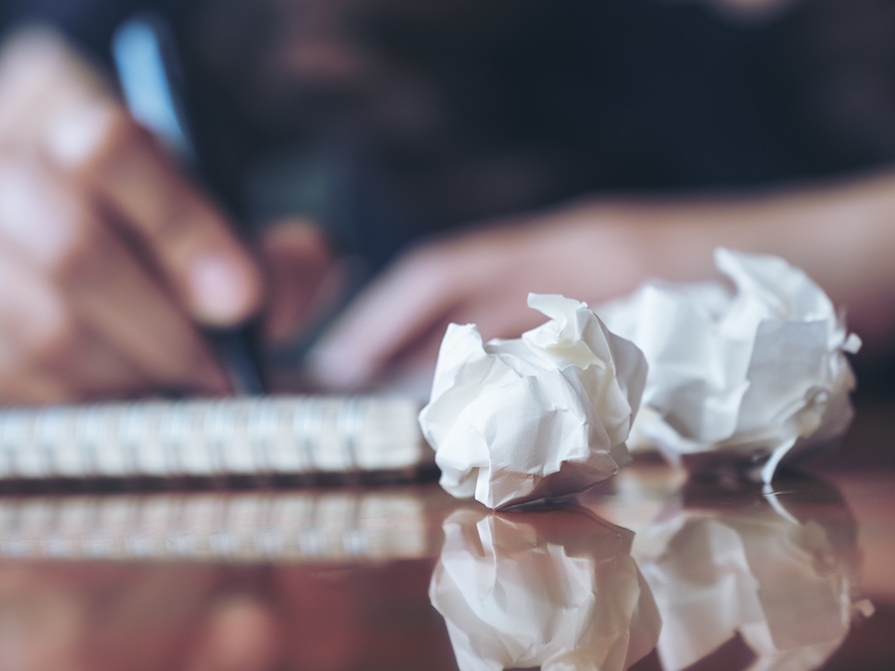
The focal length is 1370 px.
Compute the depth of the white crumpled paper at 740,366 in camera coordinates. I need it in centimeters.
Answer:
Roughly 24.5 centimeters
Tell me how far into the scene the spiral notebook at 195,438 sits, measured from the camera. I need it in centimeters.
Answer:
Roughly 28.6 centimeters
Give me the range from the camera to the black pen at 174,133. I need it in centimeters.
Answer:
Roughly 44.9 centimeters
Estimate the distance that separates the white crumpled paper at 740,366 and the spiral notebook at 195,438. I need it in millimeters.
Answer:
Roughly 111 millimeters
